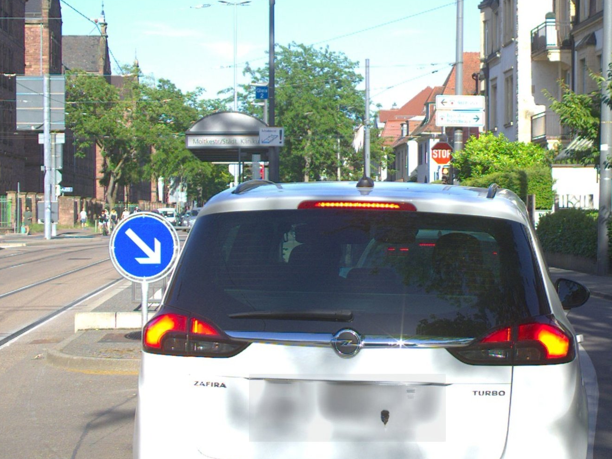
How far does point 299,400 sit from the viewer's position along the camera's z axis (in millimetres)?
5868

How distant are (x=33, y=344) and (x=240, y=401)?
1217 centimetres

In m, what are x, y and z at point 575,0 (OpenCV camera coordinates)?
(11.15, -9.40, 65.71)

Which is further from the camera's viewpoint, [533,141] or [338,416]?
[533,141]

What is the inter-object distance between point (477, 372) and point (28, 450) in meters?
4.80

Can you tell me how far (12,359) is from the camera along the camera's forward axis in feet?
51.8

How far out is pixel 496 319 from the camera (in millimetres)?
5795

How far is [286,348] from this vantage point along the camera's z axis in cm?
585

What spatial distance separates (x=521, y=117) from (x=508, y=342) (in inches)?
2563

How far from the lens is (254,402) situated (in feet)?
19.2

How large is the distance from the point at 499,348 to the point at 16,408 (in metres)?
7.14

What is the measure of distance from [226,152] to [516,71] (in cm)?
3747

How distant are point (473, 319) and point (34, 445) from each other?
202 inches

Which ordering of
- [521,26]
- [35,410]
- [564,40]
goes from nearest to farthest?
[35,410], [564,40], [521,26]

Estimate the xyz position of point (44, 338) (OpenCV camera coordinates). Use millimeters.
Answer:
(-3006, 1245, 18410)

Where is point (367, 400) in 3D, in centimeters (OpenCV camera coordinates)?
(23, 63, 590)

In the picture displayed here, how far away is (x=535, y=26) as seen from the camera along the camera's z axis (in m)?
66.6

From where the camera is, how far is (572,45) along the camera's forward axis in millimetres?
63414

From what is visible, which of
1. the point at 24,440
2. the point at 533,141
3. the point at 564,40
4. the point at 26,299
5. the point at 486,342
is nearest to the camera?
the point at 486,342

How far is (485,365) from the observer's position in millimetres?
5800

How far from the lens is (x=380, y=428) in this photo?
5.82 meters

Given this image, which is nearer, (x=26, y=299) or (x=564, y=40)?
(x=26, y=299)

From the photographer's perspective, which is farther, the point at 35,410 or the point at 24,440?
the point at 35,410
